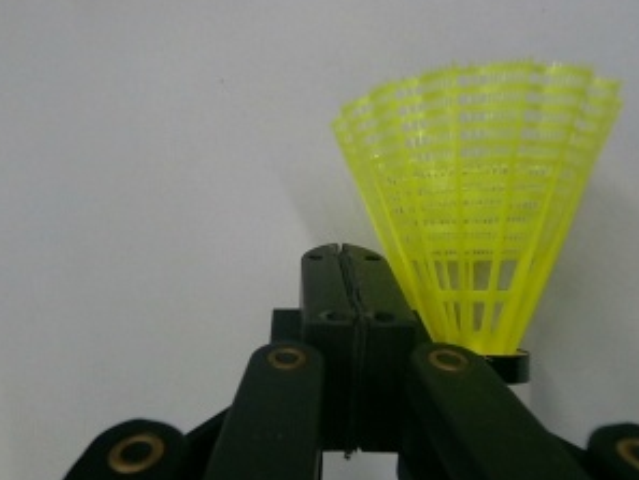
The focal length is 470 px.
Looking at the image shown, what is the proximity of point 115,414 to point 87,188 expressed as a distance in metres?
0.08

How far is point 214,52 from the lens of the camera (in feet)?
0.60

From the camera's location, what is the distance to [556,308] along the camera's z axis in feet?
0.43

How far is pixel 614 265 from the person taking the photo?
133 millimetres

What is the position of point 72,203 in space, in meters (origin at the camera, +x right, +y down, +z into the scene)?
(-0.090, -0.013, 0.165)

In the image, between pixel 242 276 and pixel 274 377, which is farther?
pixel 242 276

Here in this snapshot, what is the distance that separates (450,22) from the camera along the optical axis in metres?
0.17

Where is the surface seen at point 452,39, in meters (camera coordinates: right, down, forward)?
(0.047, -0.072, 0.171)

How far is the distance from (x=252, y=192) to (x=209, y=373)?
0.06 metres

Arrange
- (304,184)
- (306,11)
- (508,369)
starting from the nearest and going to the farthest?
(508,369), (304,184), (306,11)

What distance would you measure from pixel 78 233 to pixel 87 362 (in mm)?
46

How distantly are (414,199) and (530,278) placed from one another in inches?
1.00

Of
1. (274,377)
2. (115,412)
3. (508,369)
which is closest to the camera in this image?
(274,377)

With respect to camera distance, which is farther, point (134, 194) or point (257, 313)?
point (134, 194)

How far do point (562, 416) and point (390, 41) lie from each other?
0.13 meters

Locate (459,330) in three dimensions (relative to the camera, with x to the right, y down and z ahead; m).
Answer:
(0.026, 0.017, 0.090)

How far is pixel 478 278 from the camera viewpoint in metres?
0.09

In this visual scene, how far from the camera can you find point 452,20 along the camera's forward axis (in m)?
0.17

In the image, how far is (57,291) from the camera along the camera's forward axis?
0.15 meters

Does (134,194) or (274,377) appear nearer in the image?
(274,377)

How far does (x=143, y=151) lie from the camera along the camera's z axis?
0.557 feet

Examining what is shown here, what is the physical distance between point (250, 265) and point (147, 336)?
0.128 ft

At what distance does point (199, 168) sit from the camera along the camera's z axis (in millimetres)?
163
